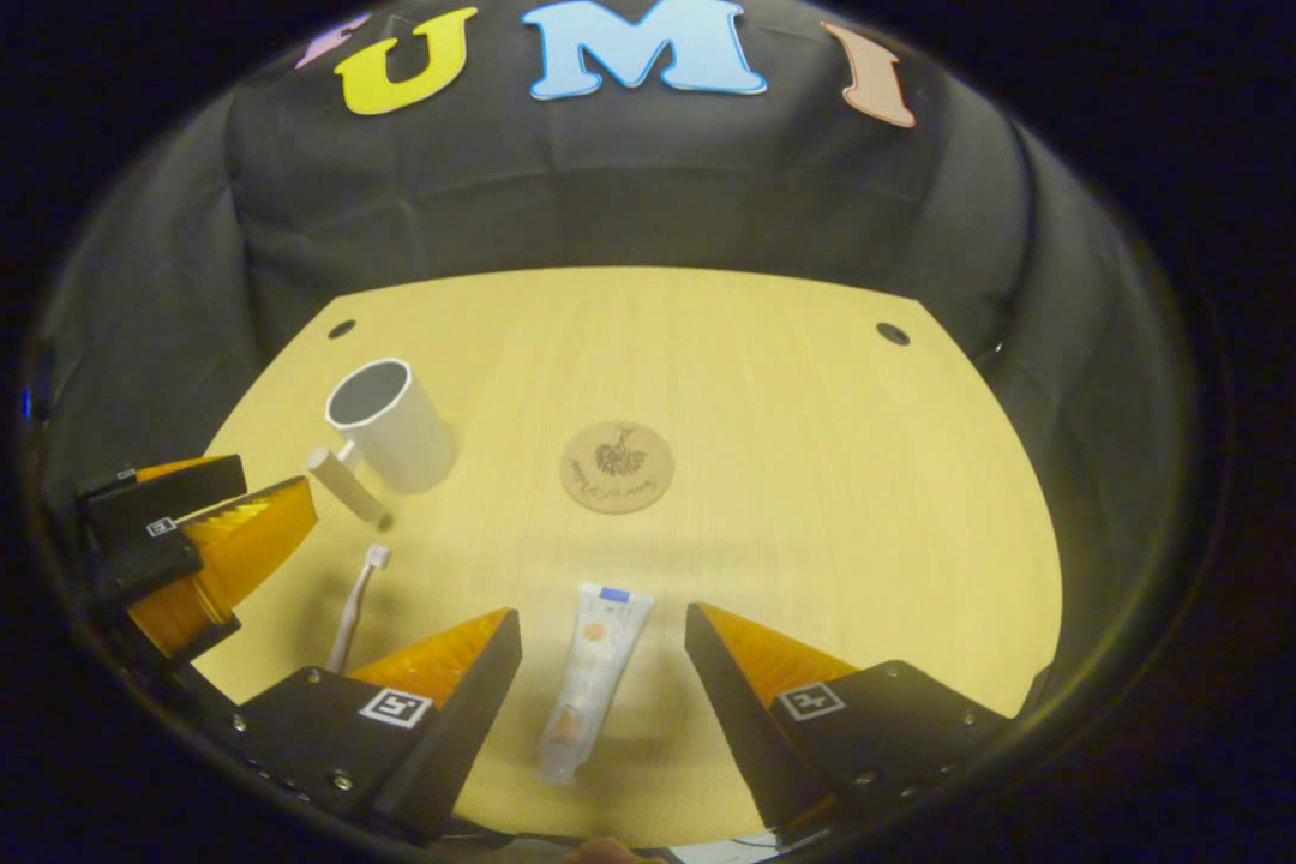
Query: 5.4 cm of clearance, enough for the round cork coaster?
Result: No
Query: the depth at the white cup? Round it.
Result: Approximately 28 cm
